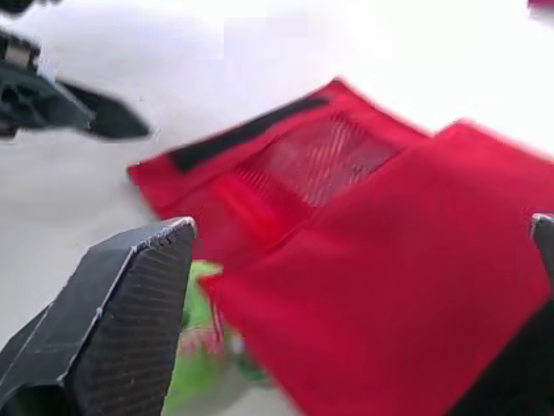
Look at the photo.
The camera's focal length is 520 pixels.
- From where this photo was taken, how far away is pixel <273, 154> in mm?
- 354 mm
- Please report the distance between the lens and pixel <83, 121>. Give it in mm.
- 309 mm
- Check: pixel <84, 119> nearer than 610 mm to camera? (Y/N)
- Y
- Pixel <84, 119> and pixel <187, 127>: distance in mm?
- 101 mm
- If I'm looking through this camera, how far away is pixel <130, 400> in mm?
- 71 mm
